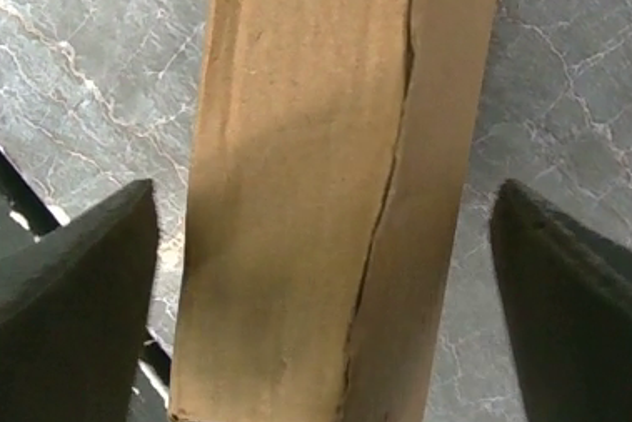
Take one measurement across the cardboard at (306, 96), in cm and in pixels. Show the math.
True span ~ 5.4 cm
Endpoints: (201, 86), (476, 114)
Apparent span = sqrt((476 - 201)**2 + (114 - 86)**2) = 276 px
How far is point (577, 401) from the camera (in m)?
0.092
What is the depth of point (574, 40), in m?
0.222
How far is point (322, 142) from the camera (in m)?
0.127
